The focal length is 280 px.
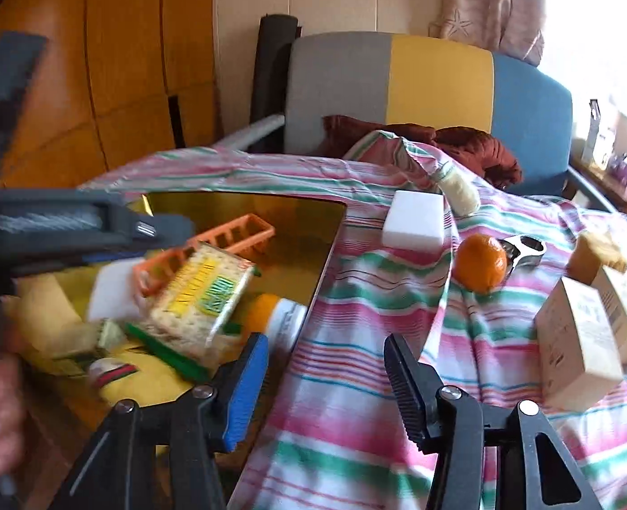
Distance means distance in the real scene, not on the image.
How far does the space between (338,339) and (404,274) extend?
89mm

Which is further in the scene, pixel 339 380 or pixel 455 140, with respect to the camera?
pixel 455 140

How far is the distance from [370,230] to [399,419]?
0.653ft

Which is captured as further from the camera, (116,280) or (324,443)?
(116,280)

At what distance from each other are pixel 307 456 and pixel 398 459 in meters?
0.05

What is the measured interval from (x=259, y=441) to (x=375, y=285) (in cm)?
15.5

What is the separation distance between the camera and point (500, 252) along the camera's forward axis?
209 millimetres

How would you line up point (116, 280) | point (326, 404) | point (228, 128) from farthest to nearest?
point (228, 128), point (116, 280), point (326, 404)

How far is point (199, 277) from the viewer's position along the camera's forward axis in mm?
183

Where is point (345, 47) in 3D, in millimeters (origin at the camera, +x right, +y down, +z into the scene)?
(105, -755, 792)

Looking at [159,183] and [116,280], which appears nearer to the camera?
[116,280]

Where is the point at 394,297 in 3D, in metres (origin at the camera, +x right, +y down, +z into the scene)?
(0.067, 0.035, 0.221)

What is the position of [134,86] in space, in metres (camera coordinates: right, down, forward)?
(-0.666, -0.628, 0.721)

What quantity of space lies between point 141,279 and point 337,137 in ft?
2.75

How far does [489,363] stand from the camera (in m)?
0.17

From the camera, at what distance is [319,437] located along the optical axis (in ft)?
0.45

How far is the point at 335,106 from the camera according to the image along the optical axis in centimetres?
89.2

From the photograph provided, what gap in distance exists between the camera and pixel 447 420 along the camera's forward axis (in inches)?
2.41

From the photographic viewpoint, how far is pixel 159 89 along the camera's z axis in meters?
0.85

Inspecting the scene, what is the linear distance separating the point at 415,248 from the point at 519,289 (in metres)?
0.12

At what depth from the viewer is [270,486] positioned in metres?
0.11

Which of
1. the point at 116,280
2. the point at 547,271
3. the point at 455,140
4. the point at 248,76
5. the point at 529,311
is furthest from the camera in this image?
the point at 248,76

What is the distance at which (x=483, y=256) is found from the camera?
0.21m
